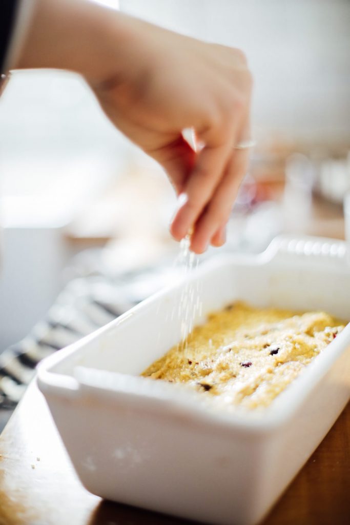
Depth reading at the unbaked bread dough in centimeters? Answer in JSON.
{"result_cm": 59.2}
